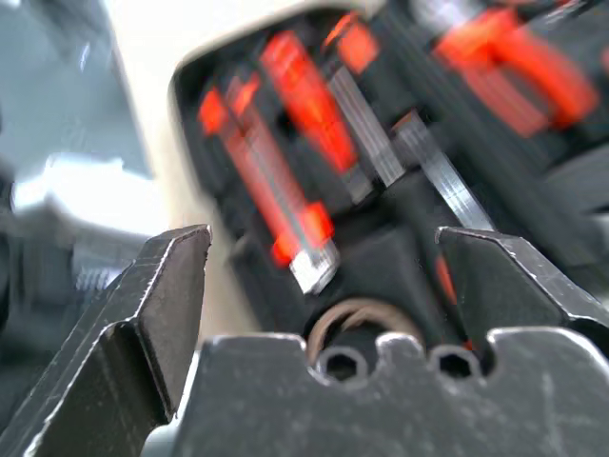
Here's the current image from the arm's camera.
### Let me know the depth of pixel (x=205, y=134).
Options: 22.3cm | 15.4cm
22.3cm

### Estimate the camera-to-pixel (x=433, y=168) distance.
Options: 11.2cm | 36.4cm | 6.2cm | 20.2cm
20.2cm

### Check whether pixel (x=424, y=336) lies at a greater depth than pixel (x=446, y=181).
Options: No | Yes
No

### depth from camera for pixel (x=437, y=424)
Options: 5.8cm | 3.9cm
3.9cm

